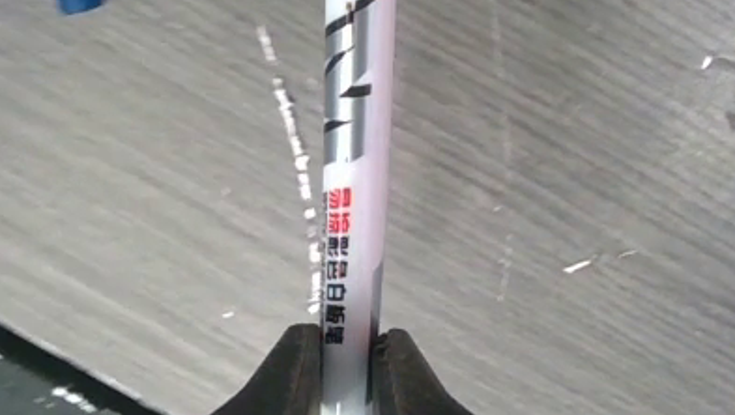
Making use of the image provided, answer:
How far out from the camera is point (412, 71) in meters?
0.193

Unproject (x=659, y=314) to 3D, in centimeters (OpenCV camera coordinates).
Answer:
(7.5, 2.8, 20.7)

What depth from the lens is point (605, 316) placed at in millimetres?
210

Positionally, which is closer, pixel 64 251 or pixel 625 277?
pixel 625 277

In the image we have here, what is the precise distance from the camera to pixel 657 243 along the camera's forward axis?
199mm

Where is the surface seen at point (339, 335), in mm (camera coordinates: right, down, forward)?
(-5, 22, 135)

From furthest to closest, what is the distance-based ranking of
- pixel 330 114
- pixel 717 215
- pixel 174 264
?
pixel 174 264, pixel 717 215, pixel 330 114

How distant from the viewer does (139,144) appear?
0.705ft

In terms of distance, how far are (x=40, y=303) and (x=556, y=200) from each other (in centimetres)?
15.6

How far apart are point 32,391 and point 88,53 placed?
0.119 meters

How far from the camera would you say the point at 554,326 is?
0.703 feet

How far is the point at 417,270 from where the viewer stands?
215mm

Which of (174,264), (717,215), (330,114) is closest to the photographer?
(330,114)

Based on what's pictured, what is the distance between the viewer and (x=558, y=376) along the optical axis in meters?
0.220

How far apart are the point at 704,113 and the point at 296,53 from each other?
95mm

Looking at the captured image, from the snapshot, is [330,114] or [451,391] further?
[451,391]

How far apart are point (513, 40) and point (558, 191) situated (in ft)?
0.127

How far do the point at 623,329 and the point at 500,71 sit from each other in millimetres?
76

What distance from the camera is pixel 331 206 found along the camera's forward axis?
0.413 ft

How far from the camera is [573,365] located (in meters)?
0.218

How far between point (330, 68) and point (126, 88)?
0.108 m

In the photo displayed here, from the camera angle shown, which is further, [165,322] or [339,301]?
[165,322]

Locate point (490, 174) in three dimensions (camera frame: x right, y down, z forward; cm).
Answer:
(3.0, -0.8, 20.0)
